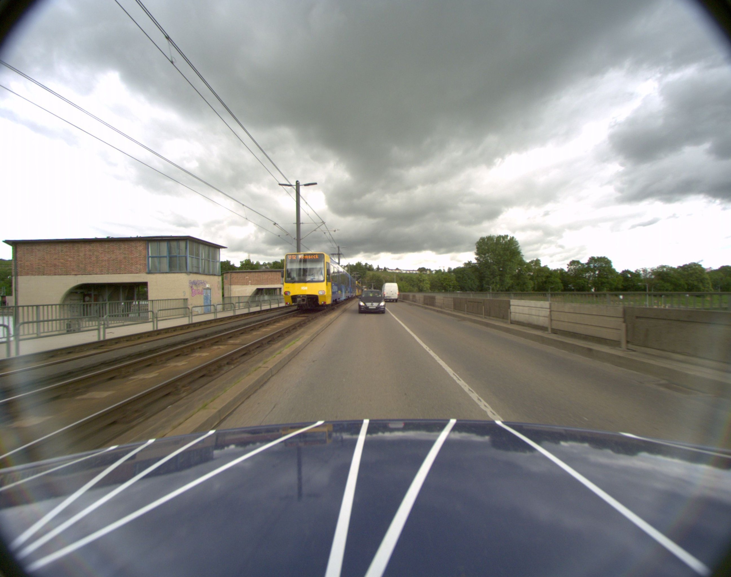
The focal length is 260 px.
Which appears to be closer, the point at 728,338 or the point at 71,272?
the point at 728,338

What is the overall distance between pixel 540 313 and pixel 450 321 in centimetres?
548

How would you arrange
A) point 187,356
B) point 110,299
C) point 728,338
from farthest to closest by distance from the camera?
point 110,299
point 187,356
point 728,338

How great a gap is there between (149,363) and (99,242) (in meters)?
19.0

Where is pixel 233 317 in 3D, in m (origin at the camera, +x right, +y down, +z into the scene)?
(-8.93, 1.75, 17.25)

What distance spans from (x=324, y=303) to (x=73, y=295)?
1901 centimetres

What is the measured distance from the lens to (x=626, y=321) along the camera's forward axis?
202 inches

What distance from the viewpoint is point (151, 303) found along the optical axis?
57.1ft

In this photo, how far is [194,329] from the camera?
36.1 feet

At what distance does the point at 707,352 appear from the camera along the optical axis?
390 cm

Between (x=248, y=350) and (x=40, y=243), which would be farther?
(x=40, y=243)

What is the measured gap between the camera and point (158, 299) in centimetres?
1747

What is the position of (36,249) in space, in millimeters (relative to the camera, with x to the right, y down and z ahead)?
(-22557, -2875, 17535)

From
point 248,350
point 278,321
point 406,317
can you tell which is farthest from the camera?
point 406,317

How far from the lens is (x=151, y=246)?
17515 mm

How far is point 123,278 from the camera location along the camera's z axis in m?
17.5

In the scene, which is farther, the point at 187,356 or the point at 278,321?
the point at 278,321

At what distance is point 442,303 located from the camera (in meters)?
18.0

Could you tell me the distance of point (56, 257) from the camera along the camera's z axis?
17523 millimetres

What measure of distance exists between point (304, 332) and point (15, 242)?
22.9 meters

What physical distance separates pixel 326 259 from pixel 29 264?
824 inches

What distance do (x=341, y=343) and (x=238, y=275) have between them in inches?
1691

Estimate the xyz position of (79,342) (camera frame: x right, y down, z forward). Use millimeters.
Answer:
(-10401, 1838, 9272)
